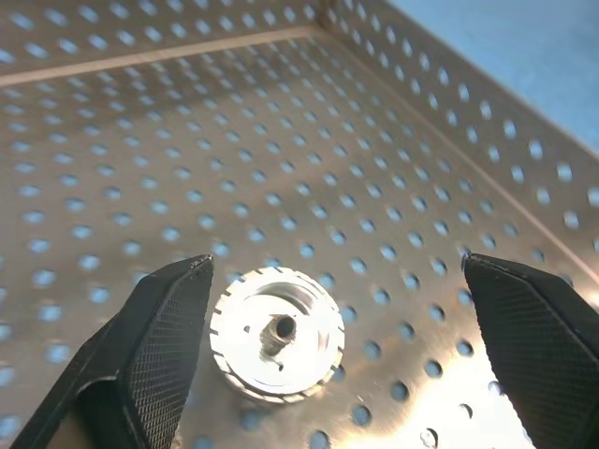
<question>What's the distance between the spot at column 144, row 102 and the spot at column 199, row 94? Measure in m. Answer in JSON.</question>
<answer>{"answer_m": 0.035}</answer>
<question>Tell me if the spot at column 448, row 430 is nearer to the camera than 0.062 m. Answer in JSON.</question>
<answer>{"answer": false}</answer>
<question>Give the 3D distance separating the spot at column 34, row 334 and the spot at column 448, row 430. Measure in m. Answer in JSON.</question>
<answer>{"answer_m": 0.176}</answer>
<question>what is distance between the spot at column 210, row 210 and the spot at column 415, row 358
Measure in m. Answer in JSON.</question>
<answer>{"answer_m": 0.124}</answer>
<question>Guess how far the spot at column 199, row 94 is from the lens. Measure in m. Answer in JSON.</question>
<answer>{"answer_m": 0.240}</answer>
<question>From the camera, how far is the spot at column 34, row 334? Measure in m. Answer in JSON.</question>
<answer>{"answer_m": 0.150}</answer>
